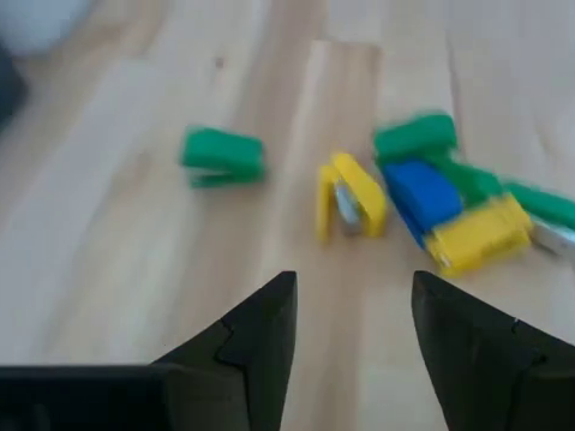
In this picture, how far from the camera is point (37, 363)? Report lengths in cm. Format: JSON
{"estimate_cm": 15.8}
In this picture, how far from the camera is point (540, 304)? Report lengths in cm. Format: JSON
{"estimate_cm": 14.7}
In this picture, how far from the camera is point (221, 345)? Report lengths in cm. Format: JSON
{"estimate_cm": 6.5}
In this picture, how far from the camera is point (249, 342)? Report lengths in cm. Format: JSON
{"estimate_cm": 6.6}
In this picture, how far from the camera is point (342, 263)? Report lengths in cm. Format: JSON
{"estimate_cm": 16.7}
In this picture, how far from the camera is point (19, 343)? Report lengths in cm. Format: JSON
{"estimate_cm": 16.4}
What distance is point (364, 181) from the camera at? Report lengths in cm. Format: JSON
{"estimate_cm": 16.9}
